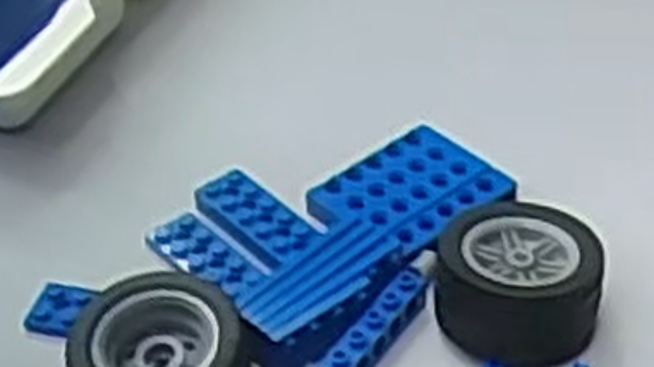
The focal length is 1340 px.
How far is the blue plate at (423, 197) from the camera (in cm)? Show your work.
Edge pixels: (305, 200), (516, 184)
Physical span ≈ 6.1 cm
Apparent span = sqrt((516 - 305)^2 + (200 - 184)^2) = 212 px
Distance = focal length * physical span / apparent span = 1340 * 6.1 / 212 = 38.6 cm
